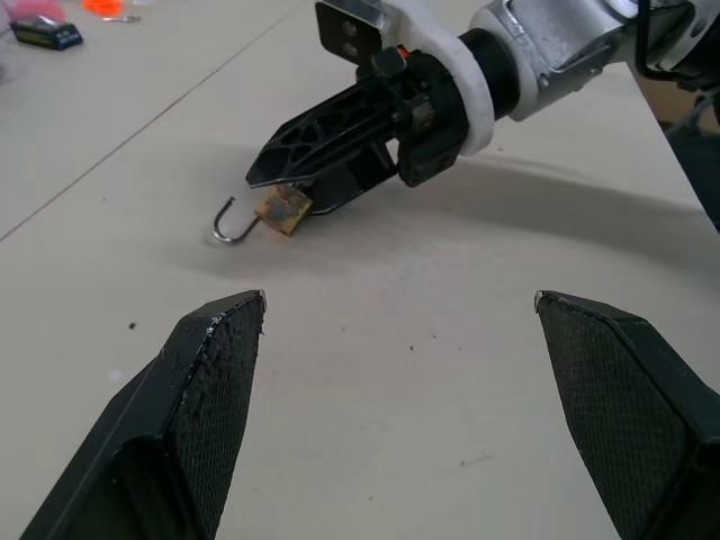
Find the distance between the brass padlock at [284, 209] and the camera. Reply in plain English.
From where the picture was taken, the brass padlock at [284, 209] is about 233 millimetres away.
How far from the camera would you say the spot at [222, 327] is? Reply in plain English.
From where the picture was taken, the spot at [222, 327] is about 76 millimetres away.
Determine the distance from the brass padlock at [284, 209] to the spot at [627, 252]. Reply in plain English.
The Euclidean distance from the brass padlock at [284, 209] to the spot at [627, 252] measures 195 millimetres.
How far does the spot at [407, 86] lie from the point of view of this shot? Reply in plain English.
Seen from the camera, the spot at [407, 86] lies at a depth of 202 millimetres.
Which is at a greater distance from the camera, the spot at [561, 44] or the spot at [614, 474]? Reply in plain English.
In terms of distance to the camera, between the spot at [561, 44] and the spot at [614, 474] the larger belongs to the spot at [561, 44].
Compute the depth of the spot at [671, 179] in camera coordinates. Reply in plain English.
In camera coordinates, the spot at [671, 179] has a depth of 319 millimetres.
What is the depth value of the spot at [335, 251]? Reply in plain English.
Along the camera's viewing axis, the spot at [335, 251] is 229 millimetres out.
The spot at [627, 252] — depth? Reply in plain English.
The spot at [627, 252] sits 251 millimetres from the camera.
